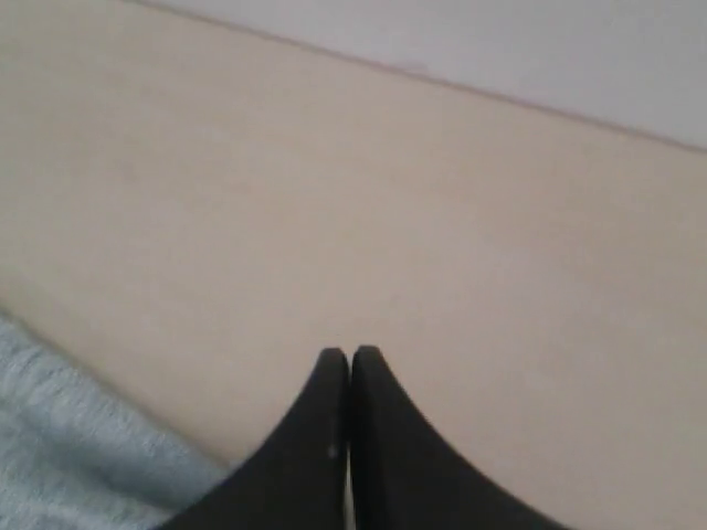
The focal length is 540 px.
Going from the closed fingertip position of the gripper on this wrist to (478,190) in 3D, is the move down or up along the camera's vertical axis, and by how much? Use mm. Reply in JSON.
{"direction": "up", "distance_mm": 56}

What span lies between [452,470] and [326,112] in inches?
8.77

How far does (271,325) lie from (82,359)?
0.095 m

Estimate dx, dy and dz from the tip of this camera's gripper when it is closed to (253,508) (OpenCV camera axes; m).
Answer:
(-0.011, -0.002, -0.058)

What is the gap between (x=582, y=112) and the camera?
248 millimetres

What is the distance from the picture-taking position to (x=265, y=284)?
0.251 meters

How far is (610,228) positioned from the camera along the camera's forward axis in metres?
0.227

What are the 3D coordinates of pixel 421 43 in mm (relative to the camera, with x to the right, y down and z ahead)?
(34, -97, 265)

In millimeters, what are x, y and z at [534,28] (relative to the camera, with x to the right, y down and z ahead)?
(72, -86, 218)

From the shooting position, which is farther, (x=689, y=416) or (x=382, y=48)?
(x=382, y=48)

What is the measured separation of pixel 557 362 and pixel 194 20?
25.7 centimetres

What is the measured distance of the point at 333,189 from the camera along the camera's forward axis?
0.848ft

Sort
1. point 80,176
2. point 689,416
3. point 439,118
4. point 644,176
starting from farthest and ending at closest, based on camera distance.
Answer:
point 80,176 → point 439,118 → point 644,176 → point 689,416

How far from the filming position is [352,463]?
102 millimetres

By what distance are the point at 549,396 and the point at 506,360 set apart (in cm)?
2.0

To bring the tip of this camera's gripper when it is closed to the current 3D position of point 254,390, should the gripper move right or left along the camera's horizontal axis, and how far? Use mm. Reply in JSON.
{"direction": "left", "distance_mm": 42}

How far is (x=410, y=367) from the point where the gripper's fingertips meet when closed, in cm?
11.2

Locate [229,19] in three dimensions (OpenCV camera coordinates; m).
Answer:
(-0.068, -0.123, 0.302)

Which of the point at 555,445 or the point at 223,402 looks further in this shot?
the point at 223,402

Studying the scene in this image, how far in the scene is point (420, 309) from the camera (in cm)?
23.3

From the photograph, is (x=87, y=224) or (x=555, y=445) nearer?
(x=555, y=445)

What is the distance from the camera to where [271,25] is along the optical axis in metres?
0.297

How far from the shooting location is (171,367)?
249mm

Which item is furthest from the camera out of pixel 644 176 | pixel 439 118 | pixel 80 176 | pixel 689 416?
pixel 80 176

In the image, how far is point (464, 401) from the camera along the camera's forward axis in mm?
219

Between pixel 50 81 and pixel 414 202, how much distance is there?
225 mm

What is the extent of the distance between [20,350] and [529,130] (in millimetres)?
264
